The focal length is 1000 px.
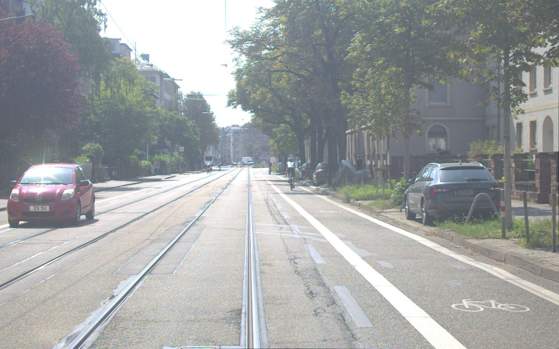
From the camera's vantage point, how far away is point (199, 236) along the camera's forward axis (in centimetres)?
2055

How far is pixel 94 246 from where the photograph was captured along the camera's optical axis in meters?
18.2

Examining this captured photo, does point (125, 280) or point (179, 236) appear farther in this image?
point (179, 236)

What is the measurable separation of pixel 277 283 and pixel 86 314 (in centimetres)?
320

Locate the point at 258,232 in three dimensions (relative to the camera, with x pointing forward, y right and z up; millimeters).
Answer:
(21977, -424, -1350)

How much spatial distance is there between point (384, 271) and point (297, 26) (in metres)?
40.5

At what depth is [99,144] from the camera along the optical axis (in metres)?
75.6

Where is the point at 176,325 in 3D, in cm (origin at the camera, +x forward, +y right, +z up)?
(916, -93, -141)

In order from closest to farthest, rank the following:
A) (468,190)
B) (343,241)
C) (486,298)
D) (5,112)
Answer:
(486,298) → (343,241) → (468,190) → (5,112)

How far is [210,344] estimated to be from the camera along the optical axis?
321 inches

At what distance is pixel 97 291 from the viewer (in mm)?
11656

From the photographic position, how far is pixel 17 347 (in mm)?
8173

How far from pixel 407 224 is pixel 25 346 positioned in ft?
60.5

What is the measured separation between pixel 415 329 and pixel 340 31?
147 ft

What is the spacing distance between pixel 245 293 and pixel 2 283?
322 centimetres

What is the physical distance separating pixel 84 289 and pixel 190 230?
1089cm

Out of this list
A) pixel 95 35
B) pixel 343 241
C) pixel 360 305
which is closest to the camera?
pixel 360 305

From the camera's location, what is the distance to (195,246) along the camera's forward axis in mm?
18081

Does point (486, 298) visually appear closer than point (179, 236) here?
Yes

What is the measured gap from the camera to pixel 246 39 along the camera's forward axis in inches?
2191

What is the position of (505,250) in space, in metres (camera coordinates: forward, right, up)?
(16.20, 3.69, -1.28)

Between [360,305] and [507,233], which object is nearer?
[360,305]

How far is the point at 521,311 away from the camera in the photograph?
33.8 feet
